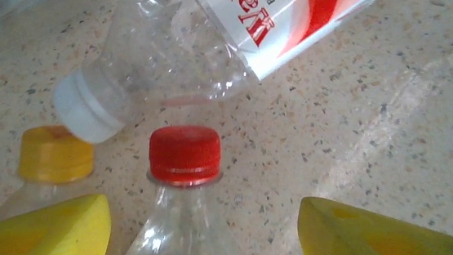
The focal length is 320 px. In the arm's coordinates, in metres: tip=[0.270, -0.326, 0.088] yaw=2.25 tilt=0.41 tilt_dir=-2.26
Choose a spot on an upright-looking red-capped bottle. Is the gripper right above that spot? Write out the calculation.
Upright-looking red-capped bottle: at (184, 228)
Where the gripper would land: (209, 178)
Error right in the image ≈ -0.017 m
Error up in the image ≈ -0.043 m
Image right, in the arm's axes = (cos(yaw), sin(yaw)) = (cos(2.25), sin(2.25)) = (-0.628, 0.778)
Image up, in the arm's axes = (-sin(yaw), cos(yaw)) = (-0.778, -0.628)
Move = error right × image right + error up × image up = -0.017 × (-0.628, 0.778) + (-0.043) × (-0.778, -0.628) = (0.044, 0.014) m
Target = tip + move = (0.270, -0.326) + (0.044, 0.014) = (0.314, -0.312) m
Distance to move = √(0.044² + 0.014²) = 0.046 m
Lined up (within 0.02 m)? 0.046 ≥ 0.02, so no
